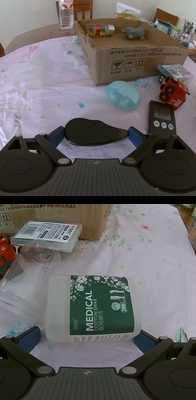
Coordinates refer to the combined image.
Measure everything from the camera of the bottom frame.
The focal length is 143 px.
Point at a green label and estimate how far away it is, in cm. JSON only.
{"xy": [94, 310], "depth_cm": 11.6}
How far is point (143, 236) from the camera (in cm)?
22.6
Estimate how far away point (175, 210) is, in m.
0.304
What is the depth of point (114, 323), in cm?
11.3
